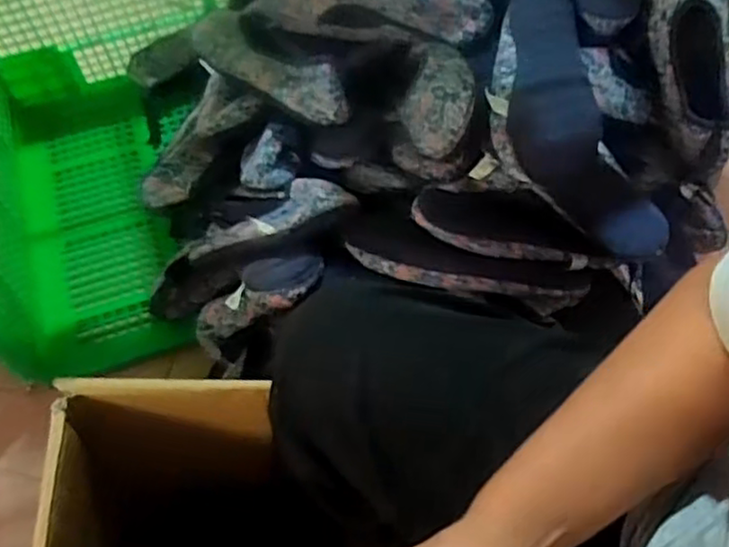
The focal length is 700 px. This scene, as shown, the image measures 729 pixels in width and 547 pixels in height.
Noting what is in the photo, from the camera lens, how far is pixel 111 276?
41.49 inches

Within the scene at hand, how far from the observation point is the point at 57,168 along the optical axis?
1164mm

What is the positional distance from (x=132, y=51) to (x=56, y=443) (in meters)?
0.793

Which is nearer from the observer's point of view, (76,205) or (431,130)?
(431,130)

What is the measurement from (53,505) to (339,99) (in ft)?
1.697

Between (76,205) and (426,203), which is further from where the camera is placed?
(76,205)

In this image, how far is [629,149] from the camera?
84.6 centimetres

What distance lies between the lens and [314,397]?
471mm

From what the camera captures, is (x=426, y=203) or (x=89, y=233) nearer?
(x=426, y=203)

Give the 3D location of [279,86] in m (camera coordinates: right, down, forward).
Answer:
(-0.101, -0.219, 0.866)

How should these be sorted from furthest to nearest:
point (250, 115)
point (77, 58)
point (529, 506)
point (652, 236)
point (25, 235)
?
point (77, 58) → point (25, 235) → point (250, 115) → point (652, 236) → point (529, 506)

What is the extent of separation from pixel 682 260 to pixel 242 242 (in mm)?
584

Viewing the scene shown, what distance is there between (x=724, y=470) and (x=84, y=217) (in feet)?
3.186

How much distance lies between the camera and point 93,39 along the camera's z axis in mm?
1188

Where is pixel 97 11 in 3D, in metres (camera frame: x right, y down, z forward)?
(-0.418, -0.406, 1.158)

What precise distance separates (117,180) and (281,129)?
43.1 centimetres

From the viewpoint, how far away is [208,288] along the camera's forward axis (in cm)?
98.8

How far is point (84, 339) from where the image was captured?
0.972m

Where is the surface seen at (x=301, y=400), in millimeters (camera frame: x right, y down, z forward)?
(-43, 88, 477)

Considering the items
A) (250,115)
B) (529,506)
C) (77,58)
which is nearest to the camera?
(529,506)

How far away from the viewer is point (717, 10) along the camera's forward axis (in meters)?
0.805

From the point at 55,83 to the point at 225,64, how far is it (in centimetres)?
46.9

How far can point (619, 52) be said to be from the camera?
850 millimetres
